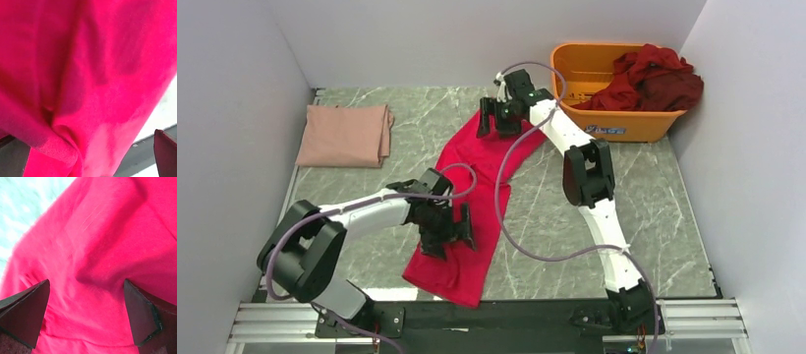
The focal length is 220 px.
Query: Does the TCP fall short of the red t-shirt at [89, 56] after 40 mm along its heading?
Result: No.
